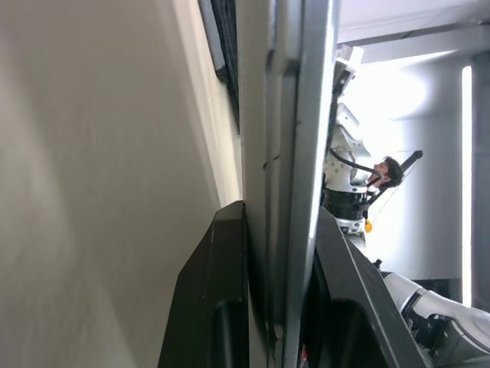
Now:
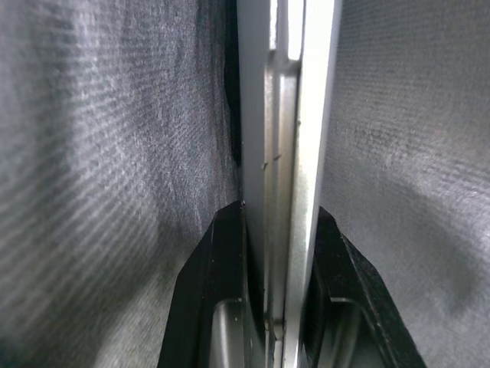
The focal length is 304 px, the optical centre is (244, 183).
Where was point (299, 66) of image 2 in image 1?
moved
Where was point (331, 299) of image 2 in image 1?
on the gripper
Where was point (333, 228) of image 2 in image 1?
on the gripper
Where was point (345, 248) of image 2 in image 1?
on the gripper
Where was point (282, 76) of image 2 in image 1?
moved
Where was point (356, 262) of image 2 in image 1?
on the gripper
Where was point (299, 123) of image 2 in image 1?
moved
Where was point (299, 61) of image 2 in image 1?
moved
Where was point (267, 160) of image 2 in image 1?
moved
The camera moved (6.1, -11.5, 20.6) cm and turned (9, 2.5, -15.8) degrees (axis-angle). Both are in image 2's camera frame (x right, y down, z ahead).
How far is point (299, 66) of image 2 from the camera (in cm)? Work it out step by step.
Same point in image 1: it moved, so can't triangulate
Estimated depth: about 5.4 cm
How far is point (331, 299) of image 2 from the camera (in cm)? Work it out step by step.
Same point in image 1: it moves with the camera, so can't triangulate
Estimated depth: about 5.8 cm
